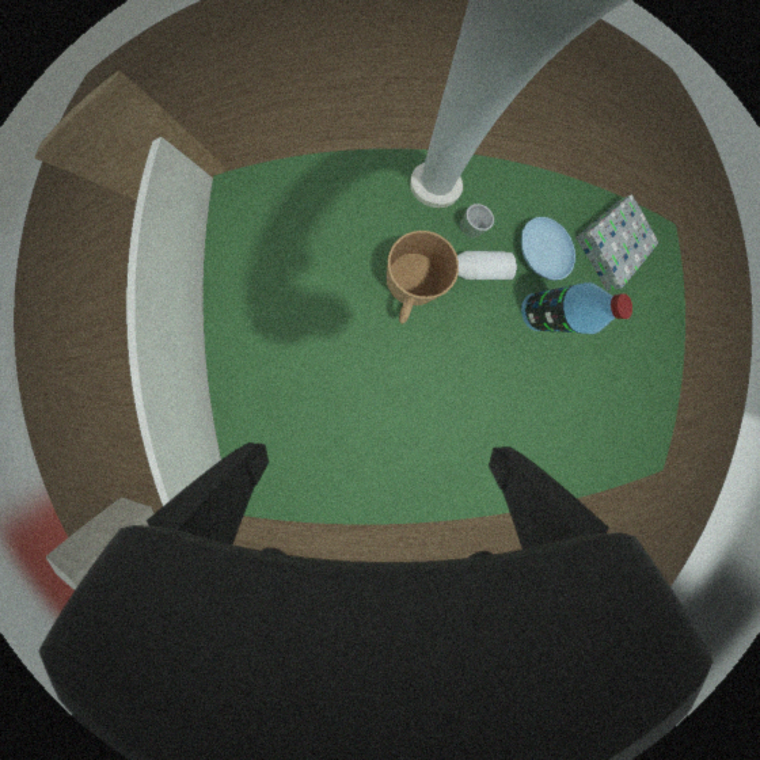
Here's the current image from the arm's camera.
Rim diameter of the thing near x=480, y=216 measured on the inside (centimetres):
4.2 centimeters
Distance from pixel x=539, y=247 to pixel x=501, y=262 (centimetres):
11.9 centimeters
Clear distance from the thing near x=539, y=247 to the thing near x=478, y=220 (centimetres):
6.2 centimeters
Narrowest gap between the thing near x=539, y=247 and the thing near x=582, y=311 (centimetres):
2.3 centimeters
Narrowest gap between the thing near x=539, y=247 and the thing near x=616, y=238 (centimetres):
4.1 centimeters
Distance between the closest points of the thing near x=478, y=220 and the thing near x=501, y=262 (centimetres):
3.0 centimeters
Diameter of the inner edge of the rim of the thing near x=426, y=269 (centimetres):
8.6 centimeters
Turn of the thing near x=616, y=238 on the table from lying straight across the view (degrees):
39 degrees
